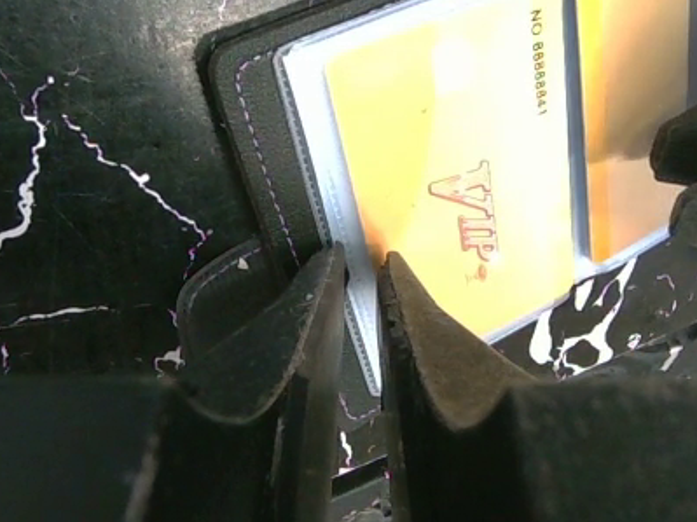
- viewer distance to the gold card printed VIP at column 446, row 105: 14.6 cm
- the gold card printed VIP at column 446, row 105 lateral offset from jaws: right 1.9 cm
